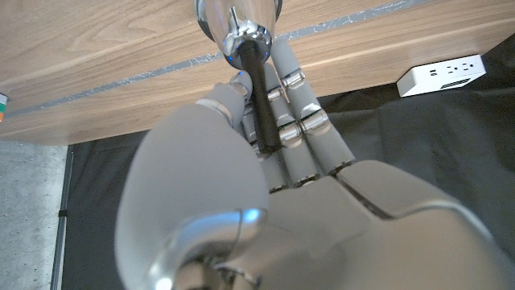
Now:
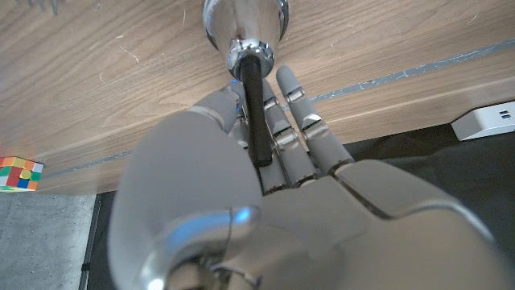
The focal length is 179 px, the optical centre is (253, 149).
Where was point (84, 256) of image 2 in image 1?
[61, 204]
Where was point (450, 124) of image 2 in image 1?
[395, 83]
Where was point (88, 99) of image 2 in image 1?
[54, 12]
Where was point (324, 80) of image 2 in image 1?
[281, 17]
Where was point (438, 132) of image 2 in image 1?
[383, 89]
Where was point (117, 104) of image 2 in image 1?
[85, 22]
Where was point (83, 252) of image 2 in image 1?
[58, 200]
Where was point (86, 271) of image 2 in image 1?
[64, 217]
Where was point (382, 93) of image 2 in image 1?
[334, 40]
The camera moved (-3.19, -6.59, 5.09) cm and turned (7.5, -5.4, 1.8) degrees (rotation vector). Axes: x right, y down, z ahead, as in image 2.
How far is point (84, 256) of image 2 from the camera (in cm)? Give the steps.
Same point in image 1: (61, 204)
Lens distortion: small, but non-square pixels can throw off triangulation
Estimated depth ≈ 73.5 cm
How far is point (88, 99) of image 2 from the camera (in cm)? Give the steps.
Same point in image 1: (54, 12)
Lens distortion: small, but non-square pixels can throw off triangulation
Estimated depth ≈ 23.1 cm
